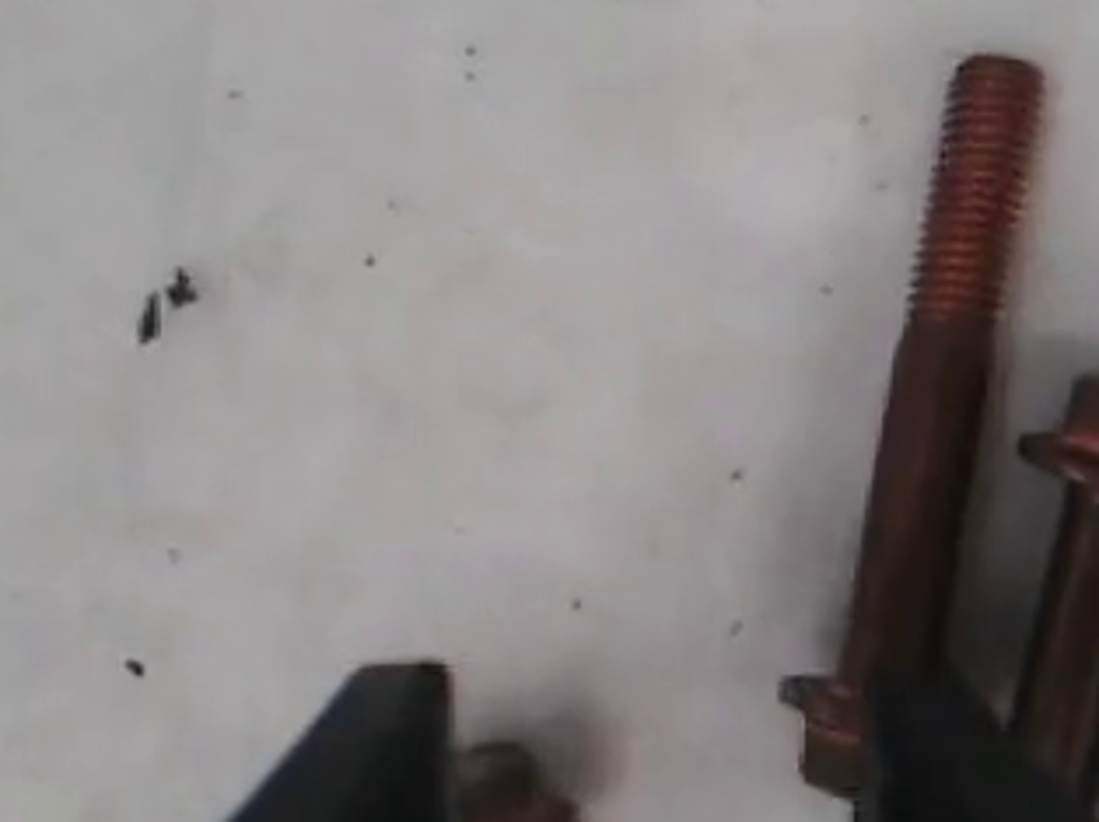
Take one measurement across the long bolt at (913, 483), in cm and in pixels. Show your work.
Real size ≈ 7.5 cm
Edge pixels: (828, 792), (1029, 64)
Apparent size = √((1029 − 828)² + (792 − 64)²) = 755 px
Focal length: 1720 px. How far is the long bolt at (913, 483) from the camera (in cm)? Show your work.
Depth = focal length × real size ÷ apparent size = 1720 × 7.5 ÷ 755 = 17.1 cm
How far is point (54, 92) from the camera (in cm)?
20.7
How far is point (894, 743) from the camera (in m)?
0.103
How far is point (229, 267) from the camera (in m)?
0.202
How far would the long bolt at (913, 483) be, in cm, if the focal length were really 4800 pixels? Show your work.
Depth = focal length × real size ÷ apparent size = 4800 × 7.5 ÷ 755 = 47.7 cm
